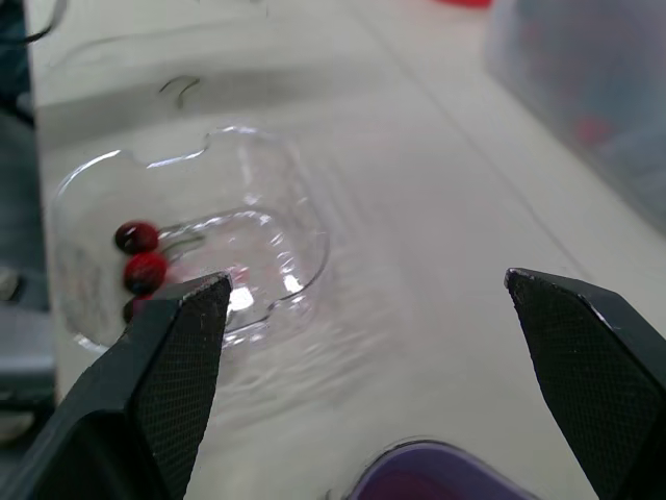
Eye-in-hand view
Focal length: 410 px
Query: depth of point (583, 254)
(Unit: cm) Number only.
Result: 34
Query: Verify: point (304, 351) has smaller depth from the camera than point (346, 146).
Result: yep
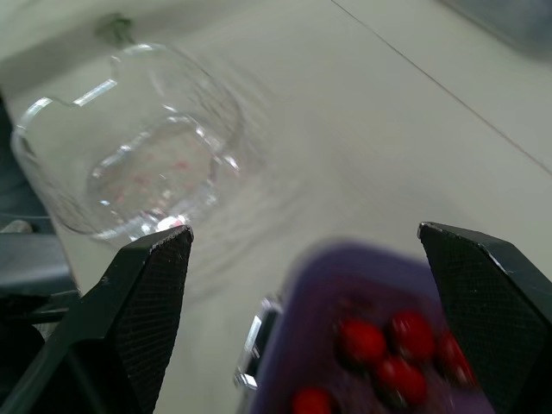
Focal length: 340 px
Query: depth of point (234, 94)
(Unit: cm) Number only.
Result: 36
